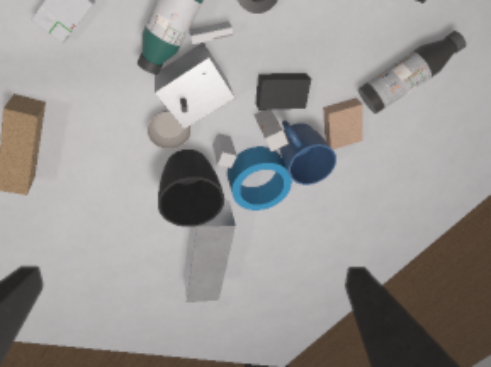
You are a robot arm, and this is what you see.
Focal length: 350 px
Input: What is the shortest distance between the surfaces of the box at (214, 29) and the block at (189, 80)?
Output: 0.9 cm
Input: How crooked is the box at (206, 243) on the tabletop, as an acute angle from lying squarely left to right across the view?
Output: 80 degrees
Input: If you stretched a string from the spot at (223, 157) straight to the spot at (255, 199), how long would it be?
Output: 13.1 cm
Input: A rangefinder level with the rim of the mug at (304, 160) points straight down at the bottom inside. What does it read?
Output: 6.9 cm
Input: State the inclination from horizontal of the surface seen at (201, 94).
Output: 0 degrees
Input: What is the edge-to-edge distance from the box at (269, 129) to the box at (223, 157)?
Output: 4.8 cm
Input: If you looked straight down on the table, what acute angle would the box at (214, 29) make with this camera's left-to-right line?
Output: 8 degrees
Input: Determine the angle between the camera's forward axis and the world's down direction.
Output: 42 degrees
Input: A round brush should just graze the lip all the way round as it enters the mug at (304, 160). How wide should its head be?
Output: 7.2 cm
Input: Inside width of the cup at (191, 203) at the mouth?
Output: 9.1 cm
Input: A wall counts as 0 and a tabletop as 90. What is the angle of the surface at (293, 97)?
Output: 90 degrees
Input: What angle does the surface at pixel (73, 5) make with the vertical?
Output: 90 degrees
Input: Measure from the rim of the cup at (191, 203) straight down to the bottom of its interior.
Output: 8.6 cm
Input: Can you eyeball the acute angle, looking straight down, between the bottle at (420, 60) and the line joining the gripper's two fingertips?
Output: 36 degrees
